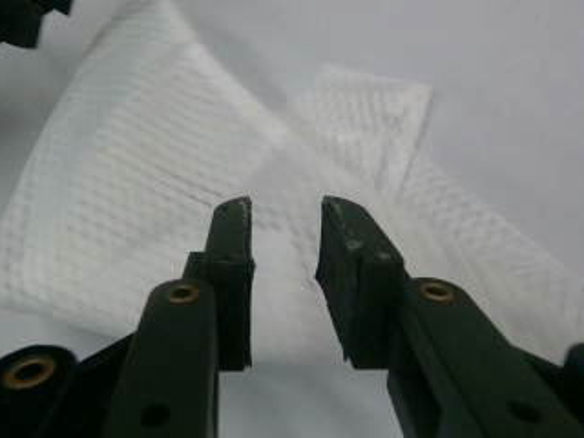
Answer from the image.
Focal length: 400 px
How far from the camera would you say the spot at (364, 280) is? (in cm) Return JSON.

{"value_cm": 7.7}

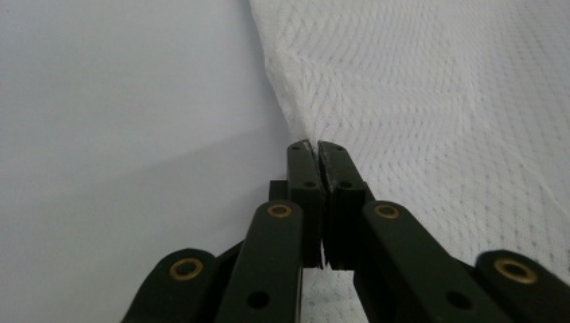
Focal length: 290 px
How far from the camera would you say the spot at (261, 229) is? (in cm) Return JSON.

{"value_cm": 6.9}

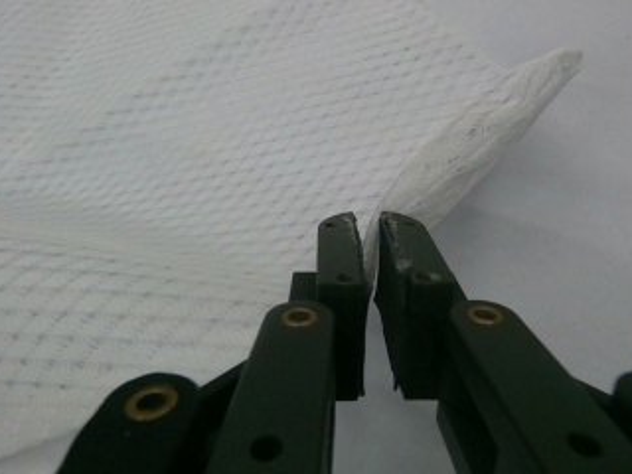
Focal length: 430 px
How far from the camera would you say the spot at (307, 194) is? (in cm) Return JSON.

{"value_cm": 15.3}

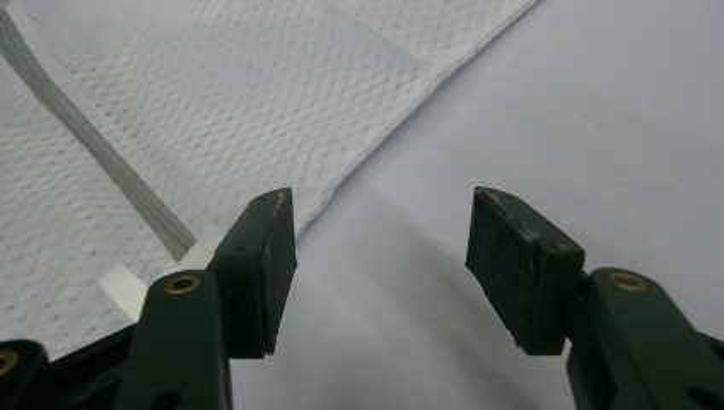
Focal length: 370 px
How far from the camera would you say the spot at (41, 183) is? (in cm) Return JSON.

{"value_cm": 18.8}

